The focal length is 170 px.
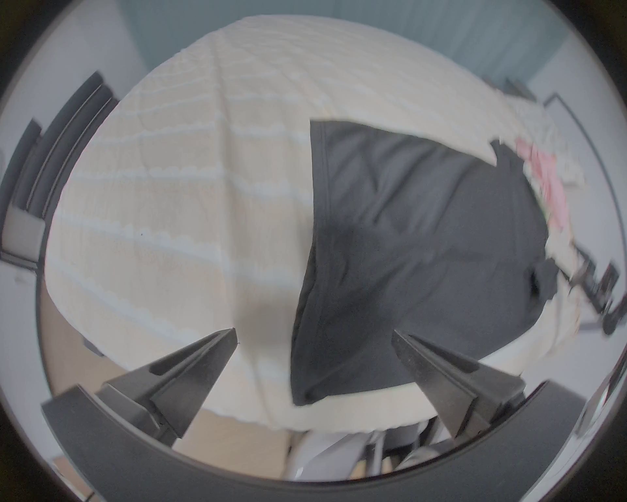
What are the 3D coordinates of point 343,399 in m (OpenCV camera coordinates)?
(0.028, 0.132, 0.120)

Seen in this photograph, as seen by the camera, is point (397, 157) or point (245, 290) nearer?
point (245, 290)

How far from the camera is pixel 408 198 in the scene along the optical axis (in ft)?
0.517

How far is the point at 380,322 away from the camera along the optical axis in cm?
12.9

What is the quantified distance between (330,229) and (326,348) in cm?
9.7

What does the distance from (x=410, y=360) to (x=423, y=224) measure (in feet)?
0.439

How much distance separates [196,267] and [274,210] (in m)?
0.086

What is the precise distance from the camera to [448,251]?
0.502 feet

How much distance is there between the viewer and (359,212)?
0.149 metres

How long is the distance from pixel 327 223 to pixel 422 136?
8.41 inches

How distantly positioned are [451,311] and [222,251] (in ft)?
0.754

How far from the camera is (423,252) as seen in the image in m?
0.147

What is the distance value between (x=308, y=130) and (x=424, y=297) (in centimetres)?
21.5

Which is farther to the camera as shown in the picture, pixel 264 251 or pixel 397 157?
pixel 397 157

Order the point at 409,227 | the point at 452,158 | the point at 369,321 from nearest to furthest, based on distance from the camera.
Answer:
the point at 369,321 < the point at 409,227 < the point at 452,158

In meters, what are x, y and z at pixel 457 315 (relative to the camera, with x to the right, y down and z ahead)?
(0.154, 0.069, 0.139)

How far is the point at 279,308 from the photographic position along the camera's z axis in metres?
0.132

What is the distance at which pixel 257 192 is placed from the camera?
15.0cm

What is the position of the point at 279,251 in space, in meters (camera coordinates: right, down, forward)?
(-0.028, 0.001, 0.141)

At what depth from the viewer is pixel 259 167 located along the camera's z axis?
6.12 inches

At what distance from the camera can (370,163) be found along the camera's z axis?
0.530 ft

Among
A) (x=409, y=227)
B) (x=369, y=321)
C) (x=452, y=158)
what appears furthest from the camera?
(x=452, y=158)

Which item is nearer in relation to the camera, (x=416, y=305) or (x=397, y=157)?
(x=416, y=305)
